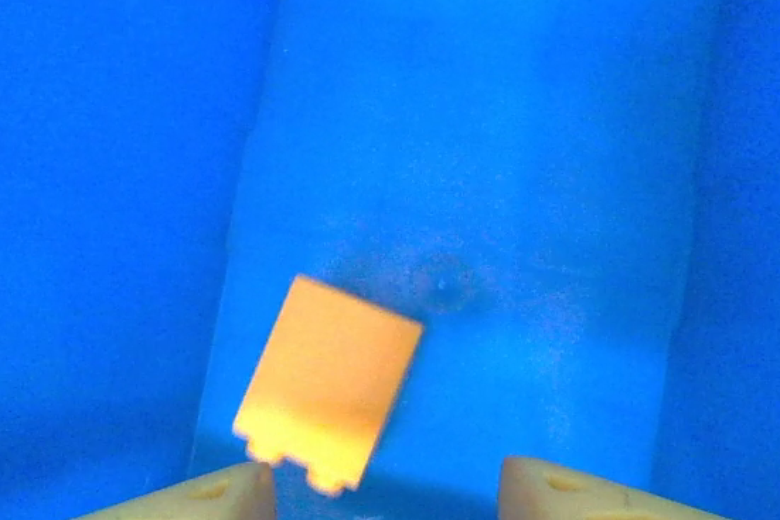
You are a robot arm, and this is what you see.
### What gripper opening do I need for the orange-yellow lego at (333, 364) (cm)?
It's about 3cm across.

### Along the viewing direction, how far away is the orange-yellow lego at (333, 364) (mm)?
Maybe 124mm.

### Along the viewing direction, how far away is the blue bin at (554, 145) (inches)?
The camera is 6in from the blue bin at (554, 145).

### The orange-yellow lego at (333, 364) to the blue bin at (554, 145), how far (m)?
Best guess: 0.09m.

